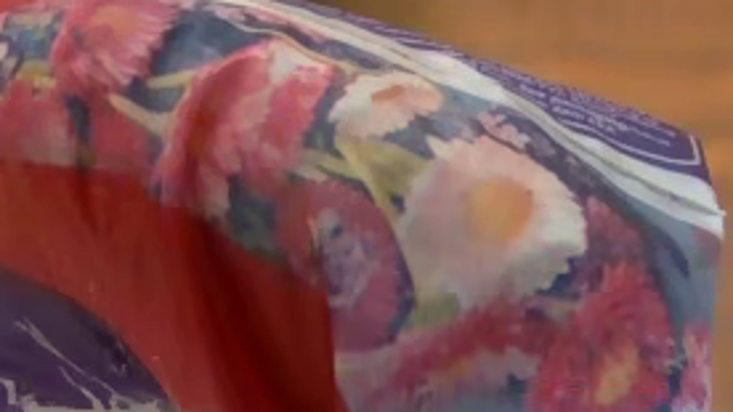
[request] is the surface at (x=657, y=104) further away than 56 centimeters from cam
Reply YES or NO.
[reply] NO
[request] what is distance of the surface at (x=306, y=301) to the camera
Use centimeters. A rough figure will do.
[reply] It's 8 centimeters away.
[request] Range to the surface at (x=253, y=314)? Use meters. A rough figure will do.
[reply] 0.08 meters or so.
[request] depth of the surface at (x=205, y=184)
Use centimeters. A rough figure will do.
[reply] Close to 8 centimeters.
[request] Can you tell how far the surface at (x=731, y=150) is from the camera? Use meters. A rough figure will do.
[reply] 0.31 meters, roughly.
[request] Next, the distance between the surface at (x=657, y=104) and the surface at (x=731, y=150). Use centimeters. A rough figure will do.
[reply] Roughly 3 centimeters in a straight line.
